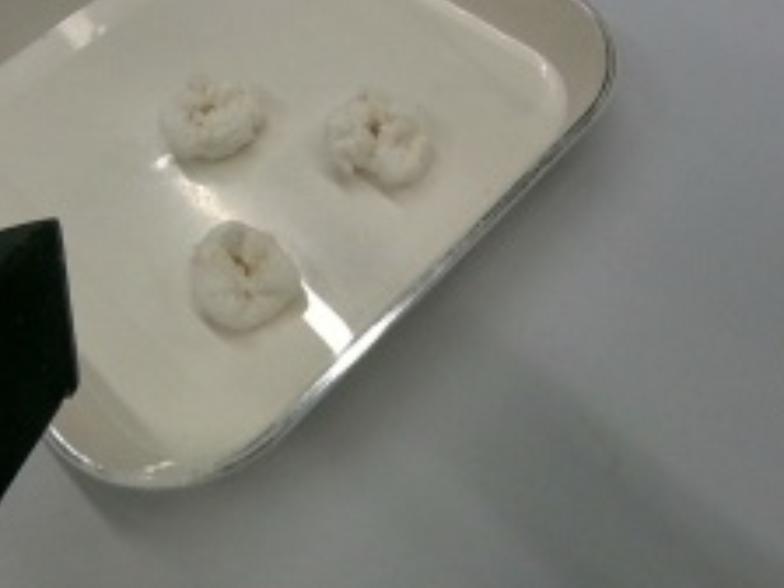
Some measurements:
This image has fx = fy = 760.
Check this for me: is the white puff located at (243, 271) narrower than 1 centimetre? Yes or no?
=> No
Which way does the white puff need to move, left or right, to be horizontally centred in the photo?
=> Right
